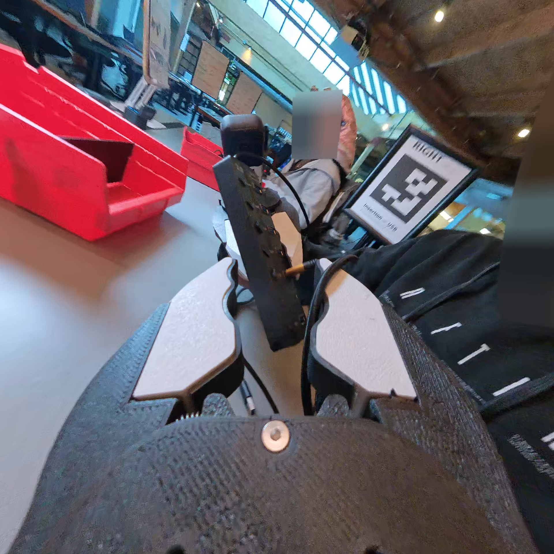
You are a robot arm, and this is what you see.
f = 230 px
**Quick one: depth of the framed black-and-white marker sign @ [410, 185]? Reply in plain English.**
The camera is separated from the framed black-and-white marker sign @ [410, 185] by 0.70 m.

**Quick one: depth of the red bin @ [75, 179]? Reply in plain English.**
The camera is separated from the red bin @ [75, 179] by 0.24 m.

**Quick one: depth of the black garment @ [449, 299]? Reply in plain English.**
The camera is separated from the black garment @ [449, 299] by 0.33 m.

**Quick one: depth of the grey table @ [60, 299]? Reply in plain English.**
The camera is separated from the grey table @ [60, 299] by 0.21 m.

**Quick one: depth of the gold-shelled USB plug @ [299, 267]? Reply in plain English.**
The camera is separated from the gold-shelled USB plug @ [299, 267] by 0.20 m.

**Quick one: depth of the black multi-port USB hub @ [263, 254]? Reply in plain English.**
The camera is separated from the black multi-port USB hub @ [263, 254] by 0.19 m.

